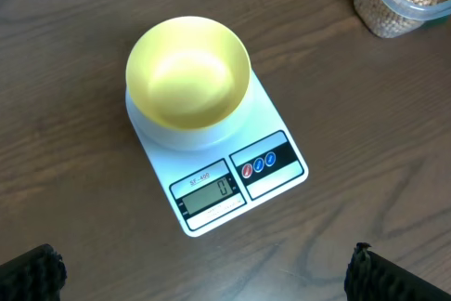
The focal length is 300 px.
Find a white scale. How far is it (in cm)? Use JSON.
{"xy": [220, 179], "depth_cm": 32.6}
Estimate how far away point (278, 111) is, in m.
0.36
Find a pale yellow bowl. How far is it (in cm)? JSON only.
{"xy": [189, 62], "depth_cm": 33.0}
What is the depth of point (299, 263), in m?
0.32
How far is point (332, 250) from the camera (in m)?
0.33
